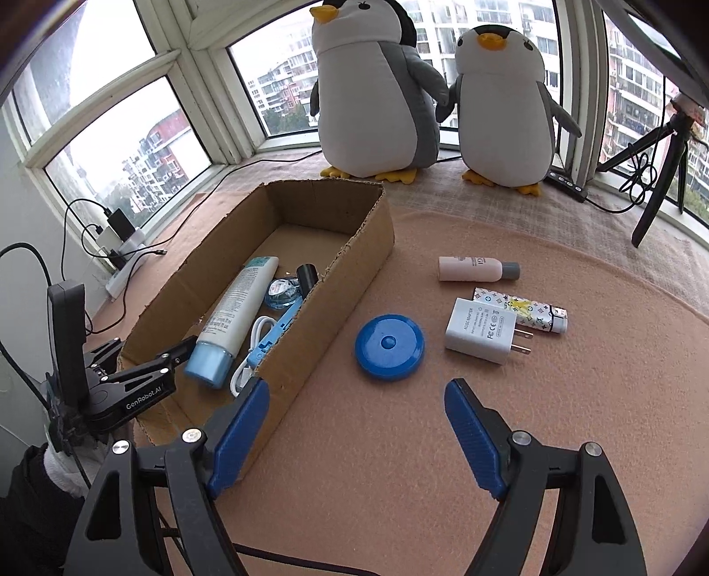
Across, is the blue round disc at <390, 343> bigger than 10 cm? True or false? False
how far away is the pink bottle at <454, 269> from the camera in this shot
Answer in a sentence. The pink bottle at <454, 269> sits 20.9 cm from the camera.
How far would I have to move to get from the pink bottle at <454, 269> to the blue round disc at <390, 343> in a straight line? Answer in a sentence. Measured in 3D, the distance from the pink bottle at <454, 269> to the blue round disc at <390, 343> is 8.1 cm.
